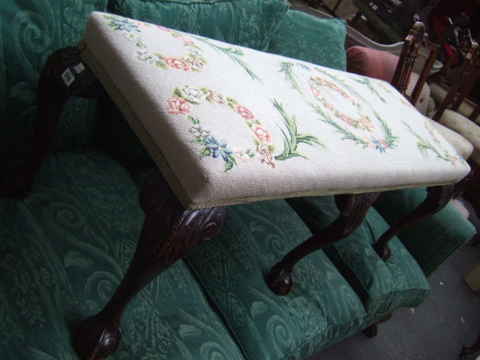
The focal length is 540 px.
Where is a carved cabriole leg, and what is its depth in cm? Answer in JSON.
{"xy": [322, 238], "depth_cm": 127.5}
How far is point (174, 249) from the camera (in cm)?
89.5
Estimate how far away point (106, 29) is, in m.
0.986
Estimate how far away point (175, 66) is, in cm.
97.6
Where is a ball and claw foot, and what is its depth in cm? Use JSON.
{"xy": [280, 280], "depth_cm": 134.3}
